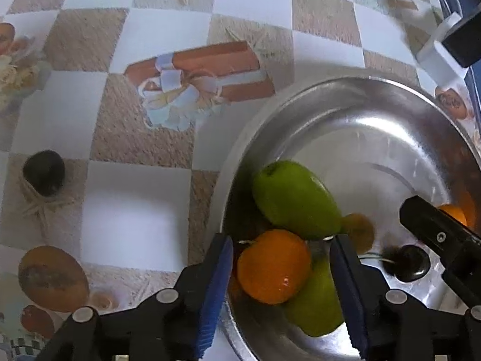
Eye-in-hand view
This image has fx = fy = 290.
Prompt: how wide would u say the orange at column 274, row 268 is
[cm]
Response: Around 4.1 cm

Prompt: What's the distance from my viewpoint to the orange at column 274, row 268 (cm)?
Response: Around 13.9 cm

